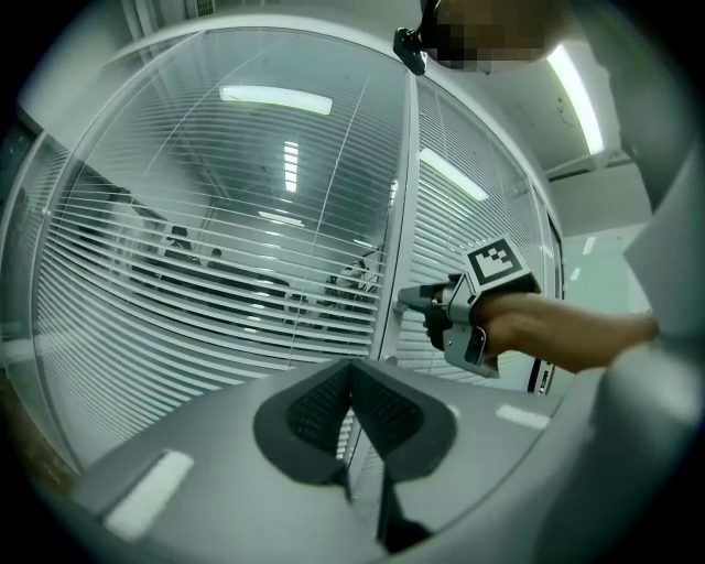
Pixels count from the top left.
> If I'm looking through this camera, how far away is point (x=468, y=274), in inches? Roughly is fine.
Around 7 in
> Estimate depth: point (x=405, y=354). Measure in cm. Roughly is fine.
Around 34 cm
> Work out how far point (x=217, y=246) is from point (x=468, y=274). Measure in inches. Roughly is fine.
Around 14 in
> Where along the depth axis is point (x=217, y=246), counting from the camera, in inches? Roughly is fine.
Around 9 in
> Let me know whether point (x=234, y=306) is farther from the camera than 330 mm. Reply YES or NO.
NO
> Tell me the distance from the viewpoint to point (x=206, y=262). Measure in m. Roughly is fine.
Around 0.23 m
